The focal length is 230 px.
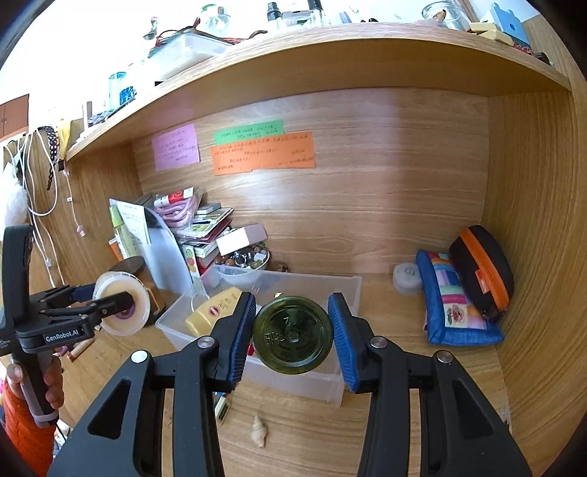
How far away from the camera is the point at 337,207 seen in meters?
0.393

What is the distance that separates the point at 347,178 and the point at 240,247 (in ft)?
0.737

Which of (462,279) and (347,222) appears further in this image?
(347,222)

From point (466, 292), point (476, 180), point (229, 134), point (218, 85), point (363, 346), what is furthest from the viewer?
point (229, 134)

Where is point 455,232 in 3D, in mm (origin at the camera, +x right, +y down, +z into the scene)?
(304, -21, 334)

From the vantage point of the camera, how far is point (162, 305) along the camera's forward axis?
0.341 meters

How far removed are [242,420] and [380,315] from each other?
256mm

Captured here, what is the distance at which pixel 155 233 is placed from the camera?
38.2 centimetres

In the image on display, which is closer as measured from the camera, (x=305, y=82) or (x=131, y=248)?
(x=305, y=82)

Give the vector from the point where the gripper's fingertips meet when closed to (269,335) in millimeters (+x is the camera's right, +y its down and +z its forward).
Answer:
(-11, 8, -27)

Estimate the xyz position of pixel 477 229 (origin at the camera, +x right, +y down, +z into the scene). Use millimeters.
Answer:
(288, -21, 258)

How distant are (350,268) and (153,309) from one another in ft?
1.277

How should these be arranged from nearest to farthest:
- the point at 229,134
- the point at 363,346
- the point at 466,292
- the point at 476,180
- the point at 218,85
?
the point at 363,346
the point at 218,85
the point at 466,292
the point at 476,180
the point at 229,134

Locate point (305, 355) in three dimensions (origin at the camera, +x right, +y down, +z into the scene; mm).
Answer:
(7, 54, 100)

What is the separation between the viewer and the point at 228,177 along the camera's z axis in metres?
0.428

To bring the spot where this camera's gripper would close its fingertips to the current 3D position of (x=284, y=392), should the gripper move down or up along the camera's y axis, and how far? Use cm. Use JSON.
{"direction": "down", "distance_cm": 14.8}

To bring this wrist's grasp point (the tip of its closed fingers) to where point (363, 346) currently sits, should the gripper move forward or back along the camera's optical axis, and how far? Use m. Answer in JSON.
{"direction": "back", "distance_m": 0.057}

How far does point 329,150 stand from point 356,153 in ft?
0.147

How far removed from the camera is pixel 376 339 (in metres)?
0.075

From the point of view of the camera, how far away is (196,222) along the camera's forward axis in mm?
405

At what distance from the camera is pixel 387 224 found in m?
0.377

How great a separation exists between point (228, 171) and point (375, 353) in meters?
0.424

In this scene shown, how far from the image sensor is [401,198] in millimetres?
348

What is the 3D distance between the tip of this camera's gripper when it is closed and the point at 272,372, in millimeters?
129

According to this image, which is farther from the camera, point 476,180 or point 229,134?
point 229,134

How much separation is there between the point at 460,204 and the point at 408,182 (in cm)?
10.9

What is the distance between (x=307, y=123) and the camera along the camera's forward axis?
0.335 m
